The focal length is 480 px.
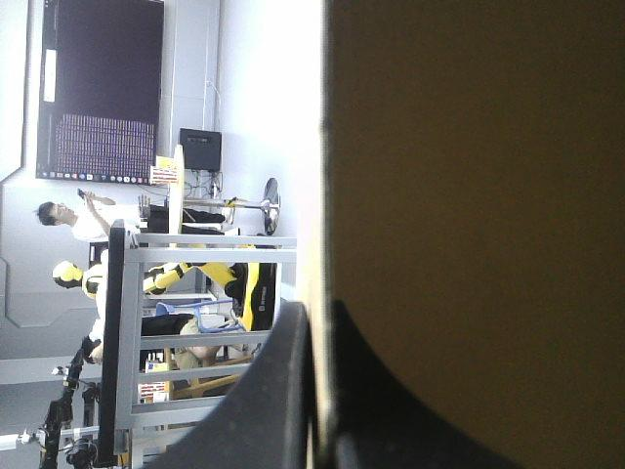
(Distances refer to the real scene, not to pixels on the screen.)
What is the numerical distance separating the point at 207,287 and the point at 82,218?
130.6 centimetres

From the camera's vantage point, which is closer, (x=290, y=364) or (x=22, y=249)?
(x=290, y=364)

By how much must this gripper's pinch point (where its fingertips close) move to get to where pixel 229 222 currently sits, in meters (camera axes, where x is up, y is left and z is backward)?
(-0.074, 0.720, -4.226)

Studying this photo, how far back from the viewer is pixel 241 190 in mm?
4354

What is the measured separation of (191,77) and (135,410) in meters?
4.24

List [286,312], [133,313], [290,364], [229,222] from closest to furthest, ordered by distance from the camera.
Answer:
[290,364]
[286,312]
[133,313]
[229,222]

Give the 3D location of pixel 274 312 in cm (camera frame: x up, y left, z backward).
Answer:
(-64.7, 21.5, -307.3)

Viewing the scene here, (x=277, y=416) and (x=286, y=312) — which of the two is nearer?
(x=277, y=416)

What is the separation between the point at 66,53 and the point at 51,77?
29.4 cm

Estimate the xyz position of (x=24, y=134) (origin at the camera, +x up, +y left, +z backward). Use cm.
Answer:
(76.1, 282.8, -486.6)

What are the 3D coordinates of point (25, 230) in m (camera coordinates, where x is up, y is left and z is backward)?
(-0.192, 2.776, -4.792)

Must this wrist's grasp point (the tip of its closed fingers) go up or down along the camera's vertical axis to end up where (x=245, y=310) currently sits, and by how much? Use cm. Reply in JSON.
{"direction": "down", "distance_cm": 64.1}

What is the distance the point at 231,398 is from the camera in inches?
3.03

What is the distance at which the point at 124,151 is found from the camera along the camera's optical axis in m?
5.10

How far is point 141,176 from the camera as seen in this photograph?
16.870 feet

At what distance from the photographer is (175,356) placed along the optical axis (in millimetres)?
3330

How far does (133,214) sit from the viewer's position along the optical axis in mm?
4147

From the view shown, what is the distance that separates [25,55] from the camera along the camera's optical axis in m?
4.83

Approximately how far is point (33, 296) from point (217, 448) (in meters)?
5.53

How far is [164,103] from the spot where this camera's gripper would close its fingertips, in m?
5.44

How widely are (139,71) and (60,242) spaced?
1.94 metres

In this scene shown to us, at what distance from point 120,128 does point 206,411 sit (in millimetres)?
4068

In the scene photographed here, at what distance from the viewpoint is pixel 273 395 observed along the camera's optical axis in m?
0.08

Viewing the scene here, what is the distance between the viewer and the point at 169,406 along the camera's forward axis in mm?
1713

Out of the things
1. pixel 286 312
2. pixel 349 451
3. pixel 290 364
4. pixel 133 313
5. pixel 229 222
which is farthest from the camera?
pixel 229 222

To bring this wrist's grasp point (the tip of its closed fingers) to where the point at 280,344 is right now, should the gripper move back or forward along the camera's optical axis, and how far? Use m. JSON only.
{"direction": "back", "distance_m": 0.026}

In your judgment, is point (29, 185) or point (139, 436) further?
point (29, 185)
